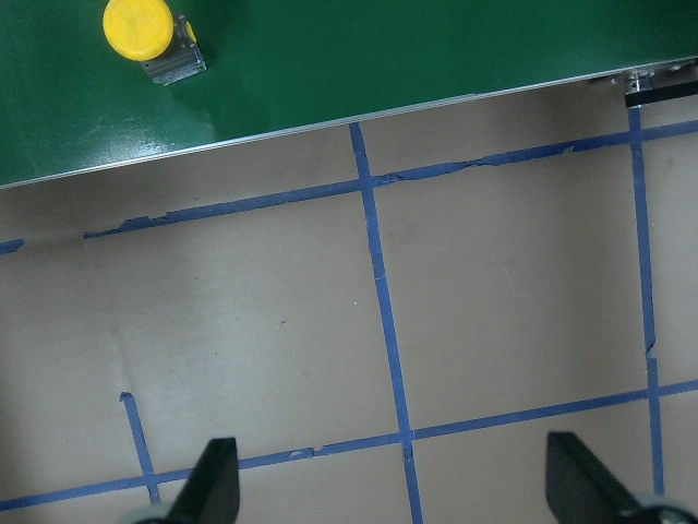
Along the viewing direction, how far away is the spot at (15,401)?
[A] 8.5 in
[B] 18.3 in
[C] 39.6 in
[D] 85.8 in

[B] 18.3 in

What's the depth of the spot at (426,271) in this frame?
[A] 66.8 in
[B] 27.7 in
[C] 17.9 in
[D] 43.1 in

[C] 17.9 in

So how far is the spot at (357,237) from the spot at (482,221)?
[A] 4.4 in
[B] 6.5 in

[A] 4.4 in

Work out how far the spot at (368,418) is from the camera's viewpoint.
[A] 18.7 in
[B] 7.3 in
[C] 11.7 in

[A] 18.7 in

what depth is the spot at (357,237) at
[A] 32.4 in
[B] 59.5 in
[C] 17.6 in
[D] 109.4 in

[C] 17.6 in

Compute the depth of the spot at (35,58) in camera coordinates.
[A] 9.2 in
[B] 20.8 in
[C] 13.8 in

[C] 13.8 in

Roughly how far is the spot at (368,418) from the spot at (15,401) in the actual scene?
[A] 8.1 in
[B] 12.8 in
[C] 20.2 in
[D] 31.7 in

[B] 12.8 in

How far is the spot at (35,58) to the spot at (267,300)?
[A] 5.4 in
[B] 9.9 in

[B] 9.9 in

